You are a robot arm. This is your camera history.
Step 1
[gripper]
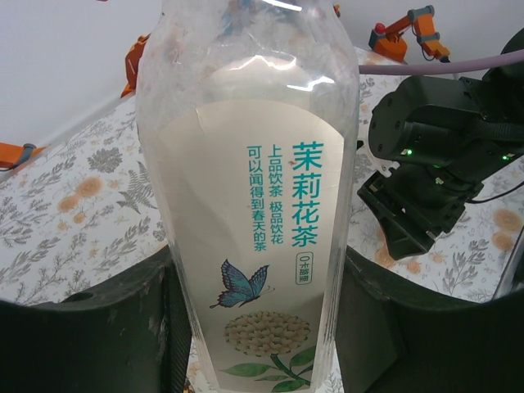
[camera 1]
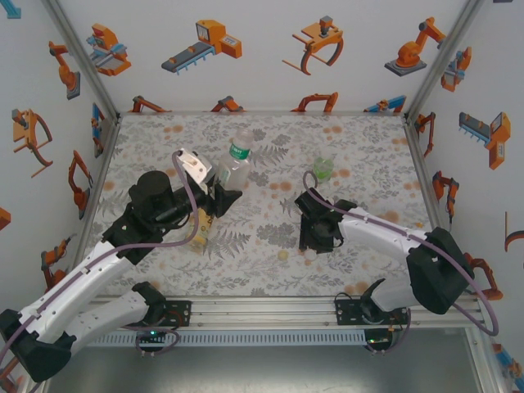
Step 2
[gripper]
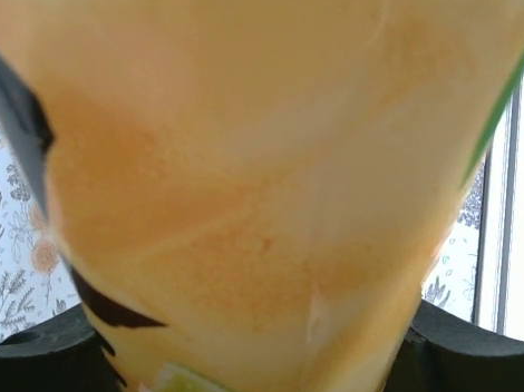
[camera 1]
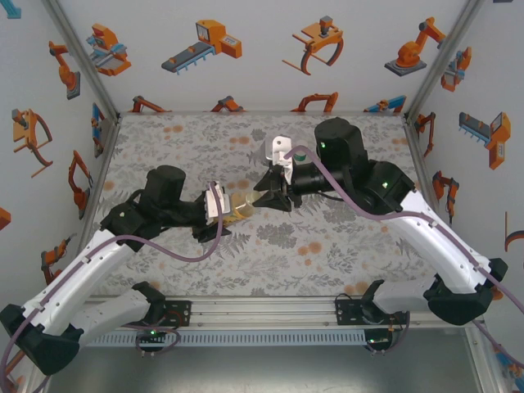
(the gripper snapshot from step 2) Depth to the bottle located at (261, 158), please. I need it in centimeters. Approximately 5.0cm.
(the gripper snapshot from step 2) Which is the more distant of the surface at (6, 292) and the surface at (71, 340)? The surface at (6, 292), by depth.
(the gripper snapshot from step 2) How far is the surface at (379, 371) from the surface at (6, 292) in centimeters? The distance is about 42.3cm.
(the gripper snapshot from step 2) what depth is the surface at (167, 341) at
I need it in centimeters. Its depth is about 6.3cm.
